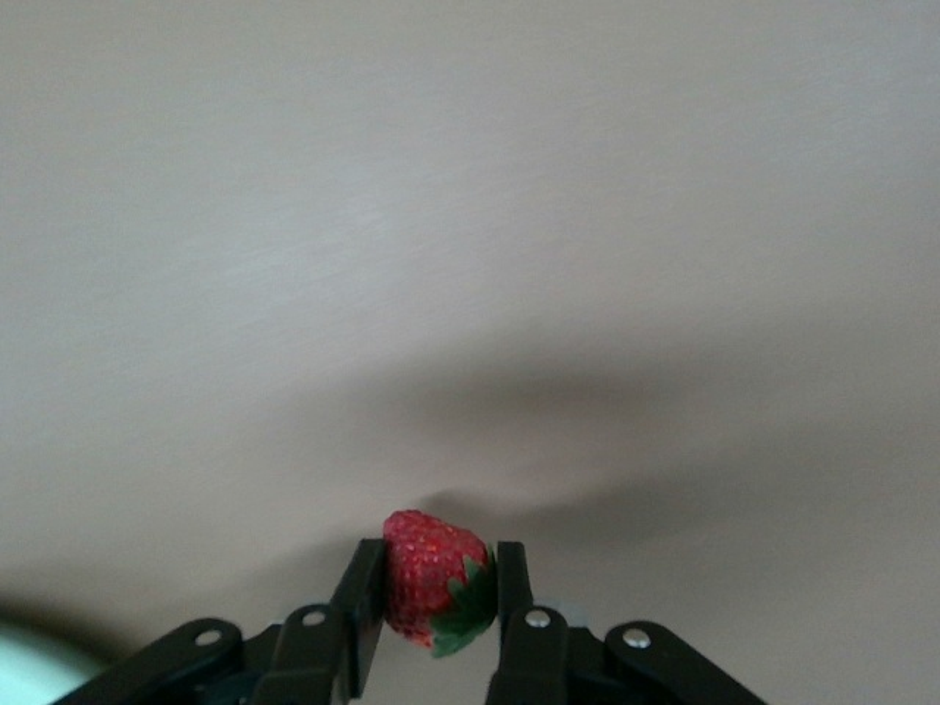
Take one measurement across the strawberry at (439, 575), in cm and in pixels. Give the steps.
Physical size ≈ 3.5 cm
Opposite edges: (439, 519), (439, 657)
Size in the image = 657 − 519 = 138 px
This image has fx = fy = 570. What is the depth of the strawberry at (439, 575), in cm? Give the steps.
Distance from the camera = focal length × physical size / size in the image = 570 × 3.5 / 138 = 14.5 cm
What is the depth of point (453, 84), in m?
0.184
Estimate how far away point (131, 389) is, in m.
0.190
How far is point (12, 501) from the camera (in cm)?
19.2
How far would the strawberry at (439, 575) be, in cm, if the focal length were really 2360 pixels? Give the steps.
Distance from the camera = focal length × physical size / size in the image = 2360 × 3.5 / 138 = 59.9 cm
